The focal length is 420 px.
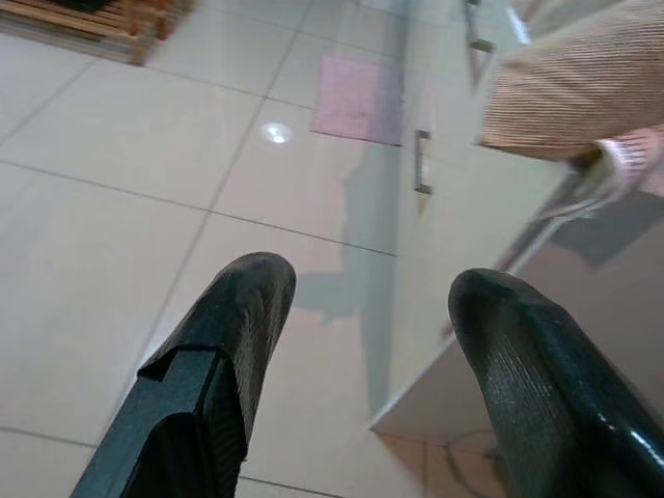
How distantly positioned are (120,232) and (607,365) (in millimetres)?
1016

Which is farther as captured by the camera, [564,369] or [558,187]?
[558,187]

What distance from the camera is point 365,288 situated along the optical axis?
0.97m

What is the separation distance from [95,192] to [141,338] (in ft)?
1.32

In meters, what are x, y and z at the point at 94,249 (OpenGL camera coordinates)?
(-0.517, 0.005, -0.896)

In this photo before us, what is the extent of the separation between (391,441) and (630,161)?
2.360 ft

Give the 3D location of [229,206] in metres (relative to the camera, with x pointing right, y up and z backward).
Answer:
(-0.261, 0.112, -1.043)

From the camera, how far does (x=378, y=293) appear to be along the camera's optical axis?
975mm

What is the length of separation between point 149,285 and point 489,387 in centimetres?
89.8

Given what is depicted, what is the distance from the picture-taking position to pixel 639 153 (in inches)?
8.29

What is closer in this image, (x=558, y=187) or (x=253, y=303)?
(x=253, y=303)

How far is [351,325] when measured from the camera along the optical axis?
36.07 inches

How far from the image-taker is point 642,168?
21.0cm

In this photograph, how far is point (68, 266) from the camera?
86.3 cm

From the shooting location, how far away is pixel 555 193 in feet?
0.90

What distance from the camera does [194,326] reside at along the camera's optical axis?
0.218 ft

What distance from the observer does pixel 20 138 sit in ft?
3.41

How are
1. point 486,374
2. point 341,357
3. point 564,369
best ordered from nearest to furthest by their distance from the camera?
1. point 564,369
2. point 486,374
3. point 341,357

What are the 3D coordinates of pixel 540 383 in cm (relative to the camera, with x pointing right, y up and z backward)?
(3.2, -2.0, -6.4)

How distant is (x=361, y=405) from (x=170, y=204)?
0.64m

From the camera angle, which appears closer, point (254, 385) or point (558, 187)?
point (254, 385)

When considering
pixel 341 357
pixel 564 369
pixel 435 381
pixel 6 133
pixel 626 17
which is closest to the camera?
pixel 564 369

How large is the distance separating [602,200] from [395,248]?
0.84m
